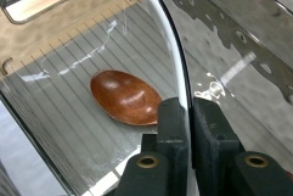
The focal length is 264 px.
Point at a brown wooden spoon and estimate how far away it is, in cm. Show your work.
Pixel: (125, 96)
Edge pixels: (117, 120), (131, 74)
Size in the image = sqrt((131 - 117)^2 + (120 - 74)^2) = 48 px
True size: about 4.1 cm
Depth = focal length * true size / size in the image = 264 * 4.1 / 48 = 22.5 cm
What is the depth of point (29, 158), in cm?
21.0
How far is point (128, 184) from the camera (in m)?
0.061
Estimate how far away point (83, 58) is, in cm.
25.1
